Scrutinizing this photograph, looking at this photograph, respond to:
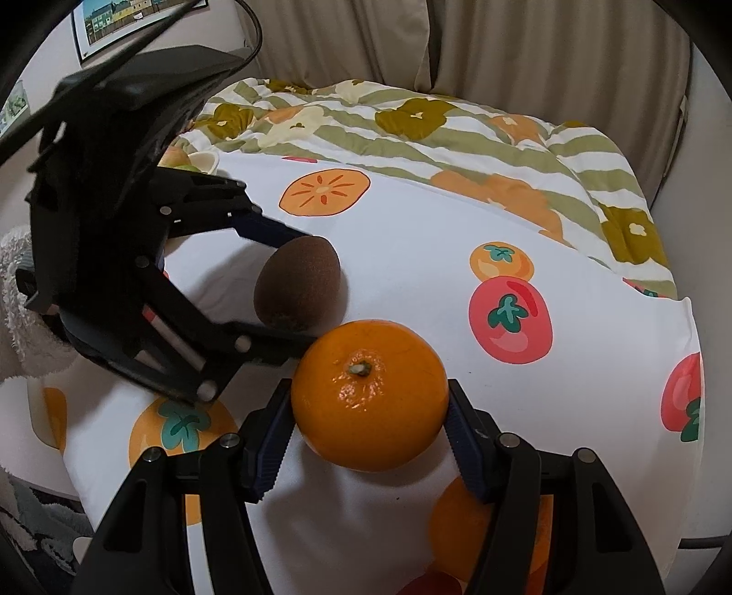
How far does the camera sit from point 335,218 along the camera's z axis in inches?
8.49

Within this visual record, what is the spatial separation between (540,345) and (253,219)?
188mm

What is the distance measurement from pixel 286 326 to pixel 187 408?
0.285ft

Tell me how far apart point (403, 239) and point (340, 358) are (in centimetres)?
13.0

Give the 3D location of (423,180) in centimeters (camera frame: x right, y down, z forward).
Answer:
(11.5, -26.6, 51.3)

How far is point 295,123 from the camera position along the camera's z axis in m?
0.777

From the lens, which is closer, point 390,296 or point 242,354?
point 242,354

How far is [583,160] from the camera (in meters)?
0.535

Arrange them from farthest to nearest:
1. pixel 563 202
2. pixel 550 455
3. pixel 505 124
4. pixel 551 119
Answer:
pixel 551 119 → pixel 505 124 → pixel 563 202 → pixel 550 455

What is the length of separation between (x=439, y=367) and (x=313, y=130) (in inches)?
32.85

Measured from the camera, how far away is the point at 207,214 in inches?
5.24

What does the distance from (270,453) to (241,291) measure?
13.7 cm

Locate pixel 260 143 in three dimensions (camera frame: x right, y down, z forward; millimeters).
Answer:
(-353, -562, 757)

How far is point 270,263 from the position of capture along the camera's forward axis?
153 millimetres

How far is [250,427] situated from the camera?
0.268 feet

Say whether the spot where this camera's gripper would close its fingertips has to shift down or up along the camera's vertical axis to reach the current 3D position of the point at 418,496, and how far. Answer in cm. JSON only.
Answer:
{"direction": "down", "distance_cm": 5.0}

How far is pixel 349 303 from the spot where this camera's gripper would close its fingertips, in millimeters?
60

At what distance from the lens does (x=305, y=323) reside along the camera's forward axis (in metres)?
0.144

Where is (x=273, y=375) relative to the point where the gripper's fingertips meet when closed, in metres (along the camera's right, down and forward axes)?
(-0.054, -0.001, 0.020)

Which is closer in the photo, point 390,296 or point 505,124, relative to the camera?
point 390,296

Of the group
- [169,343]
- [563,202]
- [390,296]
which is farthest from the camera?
[563,202]

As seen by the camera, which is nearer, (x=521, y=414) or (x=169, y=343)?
(x=169, y=343)

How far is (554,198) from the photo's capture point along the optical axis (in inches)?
17.51

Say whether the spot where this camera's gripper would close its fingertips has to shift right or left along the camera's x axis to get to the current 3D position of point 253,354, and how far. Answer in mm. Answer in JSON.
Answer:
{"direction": "left", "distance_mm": 52}

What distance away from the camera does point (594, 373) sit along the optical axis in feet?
0.417

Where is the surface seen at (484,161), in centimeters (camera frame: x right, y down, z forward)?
(26.7, -34.2, 53.0)

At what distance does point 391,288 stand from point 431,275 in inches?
1.09
